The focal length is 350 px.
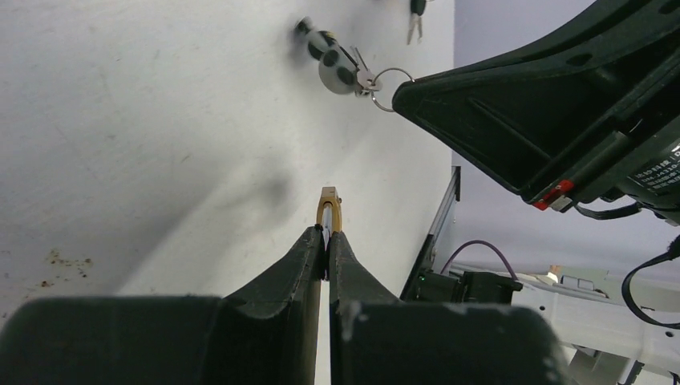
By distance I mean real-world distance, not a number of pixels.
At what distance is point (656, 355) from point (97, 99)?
1.849 ft

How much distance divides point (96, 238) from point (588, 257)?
89.1cm

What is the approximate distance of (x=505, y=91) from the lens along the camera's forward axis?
0.527 feet

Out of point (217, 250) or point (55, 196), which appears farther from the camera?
point (217, 250)

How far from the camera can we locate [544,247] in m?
0.773

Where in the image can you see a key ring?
(398, 69)

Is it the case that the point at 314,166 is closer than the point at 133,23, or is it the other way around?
the point at 133,23

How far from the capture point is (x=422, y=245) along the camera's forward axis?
1.920 ft

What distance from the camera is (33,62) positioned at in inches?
3.99

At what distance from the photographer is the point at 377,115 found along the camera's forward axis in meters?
0.331

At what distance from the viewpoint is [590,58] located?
0.142 meters

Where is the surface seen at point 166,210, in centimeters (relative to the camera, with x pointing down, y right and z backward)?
(0.6, -7.4, -14.8)

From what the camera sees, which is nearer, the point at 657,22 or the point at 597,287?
the point at 657,22

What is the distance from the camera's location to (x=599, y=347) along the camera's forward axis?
1.390ft

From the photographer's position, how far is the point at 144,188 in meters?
0.138

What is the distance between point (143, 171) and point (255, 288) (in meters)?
0.084

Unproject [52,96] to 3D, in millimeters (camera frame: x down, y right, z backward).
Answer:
(-31, -89, -106)

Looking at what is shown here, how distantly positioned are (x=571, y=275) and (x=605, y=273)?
0.213ft
